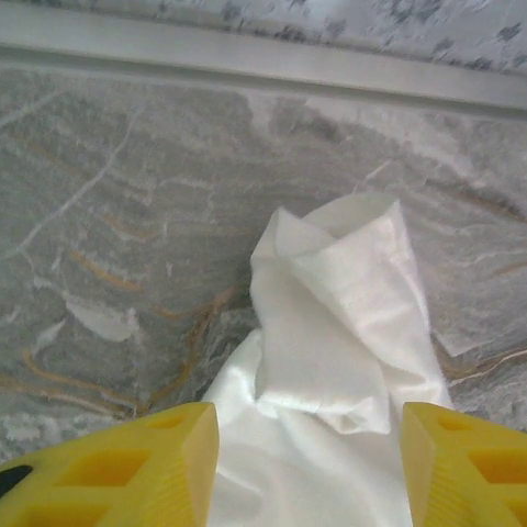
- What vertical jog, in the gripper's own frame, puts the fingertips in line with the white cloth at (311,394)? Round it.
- Down: 0.02 meters.
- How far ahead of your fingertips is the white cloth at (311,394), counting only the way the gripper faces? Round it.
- 0.03 meters.
